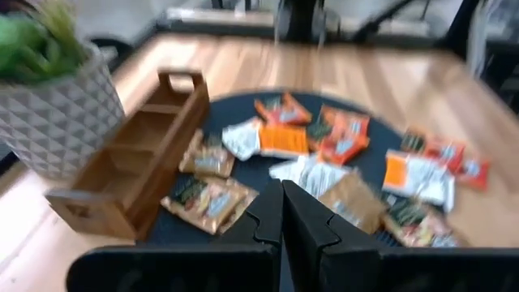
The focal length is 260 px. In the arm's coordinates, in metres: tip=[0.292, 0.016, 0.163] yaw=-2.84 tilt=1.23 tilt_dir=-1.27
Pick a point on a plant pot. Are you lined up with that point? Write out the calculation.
Plant pot: at (56, 113)
Where the gripper would land, going straight down: below the image
Gap right in the image: about -0.221 m
Gap up in the image: about 0.155 m
Image right, in the arm's axes = (cos(yaw), sin(yaw)) = (cos(-2.84), sin(-2.84)) = (-0.955, -0.297)
Image up, in the arm's axes = (-sin(yaw), cos(yaw)) = (0.297, -0.955)
Move = gap right * image right + gap up * image up = -0.221 * (-0.955, -0.297) + 0.155 * (0.297, -0.955) = (0.257, -0.082) m
New position = tip + move = (0.292, 0.016) + (0.257, -0.082) = (0.549, -0.066) m
Distance to move = sqrt(0.257^2 + (-0.082)^2) = 0.270 m
Lined up (within 0.02 m)? 0.270 >= 0.02, so no
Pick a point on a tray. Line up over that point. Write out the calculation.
Tray: at (139, 158)
Where the gripper would land, going straight down: below the image
Gap right in the image: about -0.150 m
Gap up in the image: about 0.150 m
Image right, in the arm's axes = (cos(yaw), sin(yaw)) = (cos(-2.84), sin(-2.84)) = (-0.955, -0.297)
Image up, in the arm's axes = (-sin(yaw), cos(yaw)) = (0.297, -0.955)
Move = gap right * image right + gap up * image up = -0.150 * (-0.955, -0.297) + 0.150 * (0.297, -0.955) = (0.188, -0.099) m
New position = tip + move = (0.292, 0.016) + (0.188, -0.099) = (0.480, -0.083) m
Distance to move = sqrt(0.188^2 + (-0.099)^2) = 0.212 m
Already lined up (within 0.02 m)? 0.212 >= 0.02, so no
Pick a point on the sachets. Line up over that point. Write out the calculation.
Sachets: at (283, 139)
Where the gripper would land, going straight down: below the image
Gap right in the image: about 0.020 m
Gap up in the image: about 0.215 m
Image right, in the arm's axes = (cos(yaw), sin(yaw)) = (cos(-2.84), sin(-2.84)) = (-0.955, -0.297)
Image up, in the arm's axes = (-sin(yaw), cos(yaw)) = (0.297, -0.955)
Move = gap right * image right + gap up * image up = 0.020 * (-0.955, -0.297) + 0.215 * (0.297, -0.955) = (0.045, -0.211) m
New position = tip + move = (0.292, 0.016) + (0.045, -0.211) = (0.337, -0.195) m
Distance to move = sqrt(0.045^2 + (-0.211)^2) = 0.216 m
Already lined up (within 0.02 m)? 0.216 >= 0.02, so no
